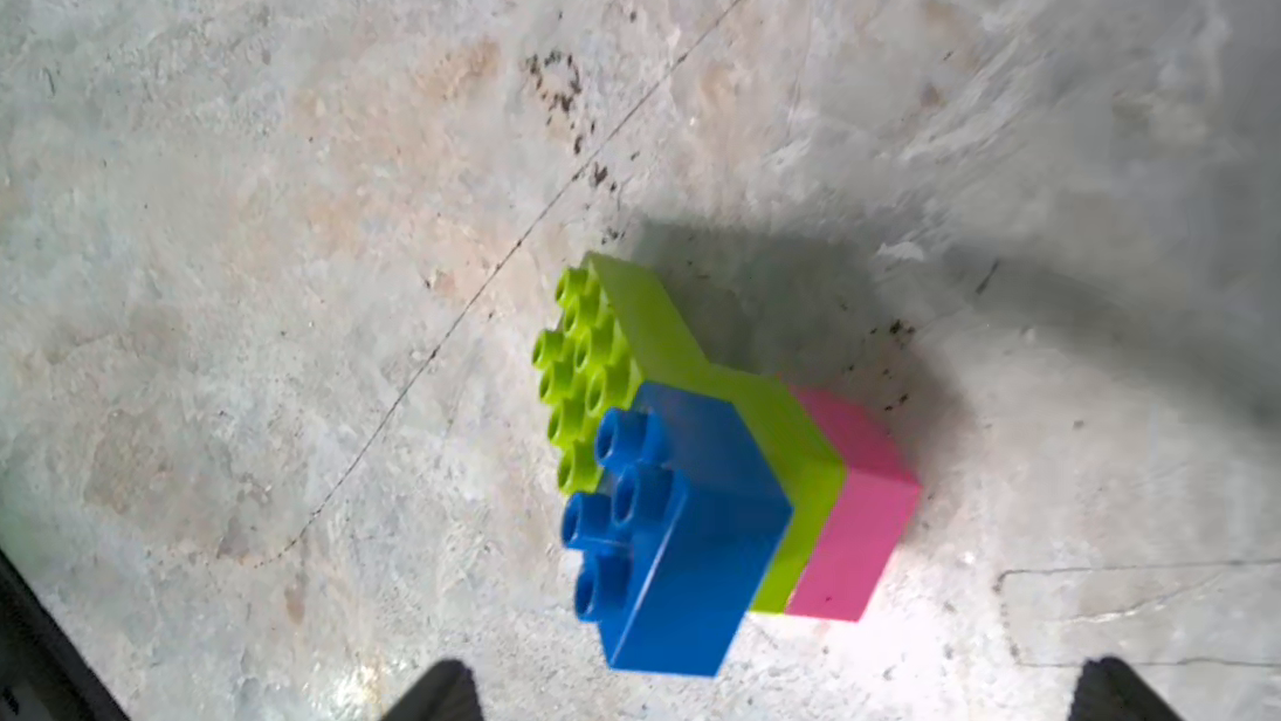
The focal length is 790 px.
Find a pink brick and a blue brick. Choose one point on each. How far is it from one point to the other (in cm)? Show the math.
Pink brick: at (881, 489), depth ≈ 15.2 cm
Blue brick: at (679, 534), depth ≈ 12.0 cm
Difference in the image plane ≈ 3.6 cm
Depth difference = 15.2 - 12.0 = 3.2 cm
Distance = sqrt(difference in the image plane^2 + depth difference^2) = sqrt(3.6^2 + 3.2^2) = 4.8 cm
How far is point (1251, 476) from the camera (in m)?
0.149
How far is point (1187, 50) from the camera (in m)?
0.154
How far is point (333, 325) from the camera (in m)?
0.253
